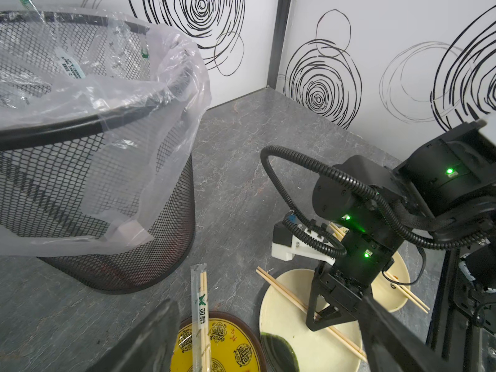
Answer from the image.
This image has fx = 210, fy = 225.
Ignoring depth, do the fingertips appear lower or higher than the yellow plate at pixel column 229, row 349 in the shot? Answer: higher
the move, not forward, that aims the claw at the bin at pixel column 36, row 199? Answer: left by 153 mm / up by 20 mm
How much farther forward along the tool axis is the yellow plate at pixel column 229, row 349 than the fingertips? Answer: 95 mm
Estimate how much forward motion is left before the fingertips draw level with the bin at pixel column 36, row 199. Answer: 57 mm
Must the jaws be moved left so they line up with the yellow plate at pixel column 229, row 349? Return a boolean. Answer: true
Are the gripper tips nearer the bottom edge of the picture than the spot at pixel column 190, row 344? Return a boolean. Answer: false
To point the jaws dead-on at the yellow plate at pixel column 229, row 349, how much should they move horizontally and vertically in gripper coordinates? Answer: left by 51 mm / down by 218 mm
